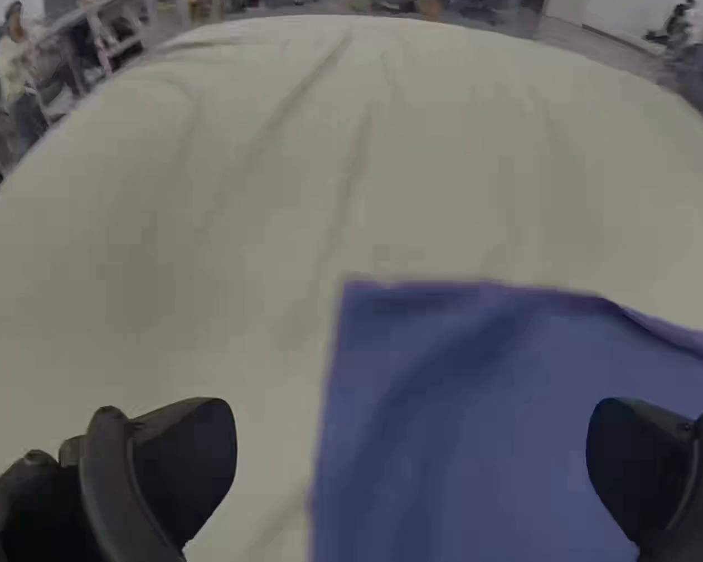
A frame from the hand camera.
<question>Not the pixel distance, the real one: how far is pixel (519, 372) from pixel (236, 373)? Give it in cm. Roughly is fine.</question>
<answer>From pixel (519, 372) to pixel (236, 373) it is 20 cm.</answer>
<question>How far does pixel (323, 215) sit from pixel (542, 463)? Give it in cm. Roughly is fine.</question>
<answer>As the crow flies, pixel (542, 463) to pixel (323, 215) is 26 cm.</answer>
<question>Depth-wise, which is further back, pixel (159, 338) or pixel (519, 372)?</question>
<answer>Comparing how far pixel (159, 338) and pixel (519, 372) are from the camera, the farther is pixel (159, 338).</answer>
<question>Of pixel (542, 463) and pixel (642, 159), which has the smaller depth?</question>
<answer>Between pixel (542, 463) and pixel (642, 159), the one that comes first in depth is pixel (542, 463).</answer>
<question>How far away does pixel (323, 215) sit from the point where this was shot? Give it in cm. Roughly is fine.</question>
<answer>Pixel (323, 215) has a depth from the camera of 29 cm.</answer>
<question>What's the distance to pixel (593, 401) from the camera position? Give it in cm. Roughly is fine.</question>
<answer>The distance between the camera and pixel (593, 401) comes out to 17 cm.</answer>
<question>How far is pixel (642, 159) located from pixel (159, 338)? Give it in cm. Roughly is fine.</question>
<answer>Between pixel (642, 159) and pixel (159, 338), the distance is 67 cm.</answer>
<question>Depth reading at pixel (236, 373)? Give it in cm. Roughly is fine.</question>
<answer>By my estimate, pixel (236, 373) is 21 cm from the camera.</answer>
